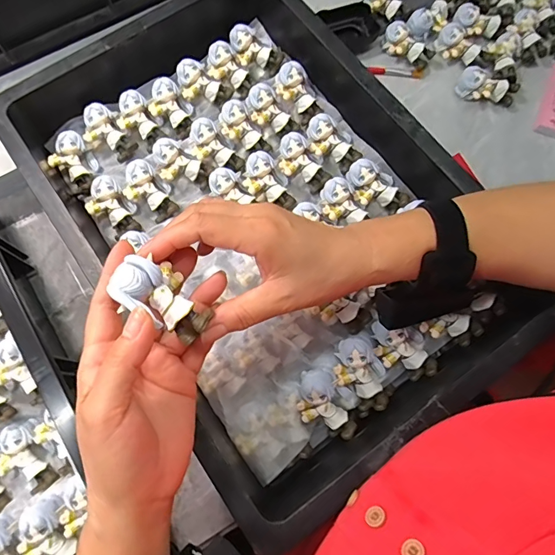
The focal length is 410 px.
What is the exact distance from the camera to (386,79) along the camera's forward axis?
480 mm

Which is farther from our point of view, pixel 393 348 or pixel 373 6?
pixel 373 6

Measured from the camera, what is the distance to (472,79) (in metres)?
0.44

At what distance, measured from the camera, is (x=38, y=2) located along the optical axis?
43.2cm

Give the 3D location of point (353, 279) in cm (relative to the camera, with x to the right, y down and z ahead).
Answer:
(4.8, 0.1, 26.9)

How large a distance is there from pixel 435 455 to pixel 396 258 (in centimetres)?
12.0

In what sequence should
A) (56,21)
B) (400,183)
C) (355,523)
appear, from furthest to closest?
(56,21)
(400,183)
(355,523)

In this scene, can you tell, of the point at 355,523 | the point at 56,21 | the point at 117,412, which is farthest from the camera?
the point at 56,21

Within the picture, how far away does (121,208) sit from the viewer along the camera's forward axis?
378 mm

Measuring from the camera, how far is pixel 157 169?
0.40 m

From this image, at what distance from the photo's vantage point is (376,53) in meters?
0.49

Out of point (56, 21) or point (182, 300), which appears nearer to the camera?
point (182, 300)

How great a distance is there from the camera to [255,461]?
0.34 m

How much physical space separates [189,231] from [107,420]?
0.11 metres

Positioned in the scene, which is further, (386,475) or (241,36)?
(241,36)

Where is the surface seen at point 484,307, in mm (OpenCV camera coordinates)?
(181, 26, 372)

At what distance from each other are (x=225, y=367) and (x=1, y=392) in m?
0.19

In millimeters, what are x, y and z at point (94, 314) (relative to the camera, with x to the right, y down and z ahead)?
(-108, 21, 237)

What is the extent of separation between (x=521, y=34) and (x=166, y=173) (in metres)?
0.41

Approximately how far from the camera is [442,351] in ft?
1.27

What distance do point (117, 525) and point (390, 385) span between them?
0.825 feet

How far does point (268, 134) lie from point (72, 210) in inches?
8.37

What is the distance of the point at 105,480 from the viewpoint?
0.20 metres
